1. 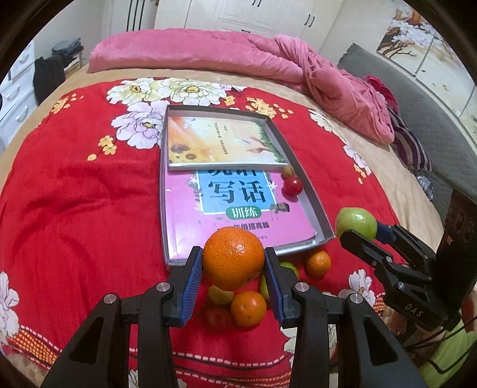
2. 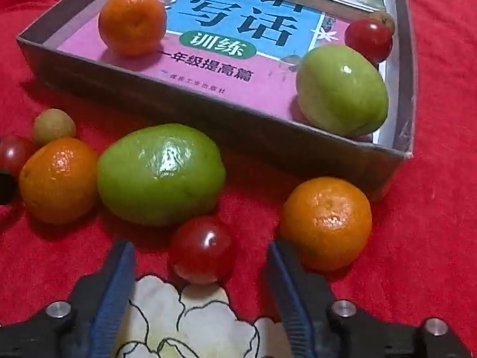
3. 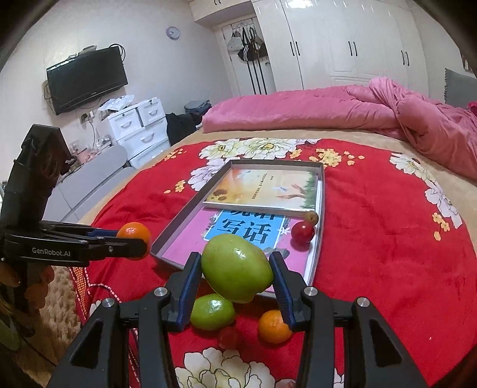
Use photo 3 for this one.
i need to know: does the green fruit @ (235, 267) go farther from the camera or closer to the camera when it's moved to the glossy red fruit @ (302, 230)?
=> Farther
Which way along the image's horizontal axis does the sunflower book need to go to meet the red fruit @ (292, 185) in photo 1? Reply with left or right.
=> Right
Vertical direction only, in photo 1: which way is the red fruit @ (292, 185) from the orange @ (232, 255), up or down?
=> Up
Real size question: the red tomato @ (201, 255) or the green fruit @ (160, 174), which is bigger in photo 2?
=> The green fruit
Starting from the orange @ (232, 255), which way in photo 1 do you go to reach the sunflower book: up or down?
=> Up
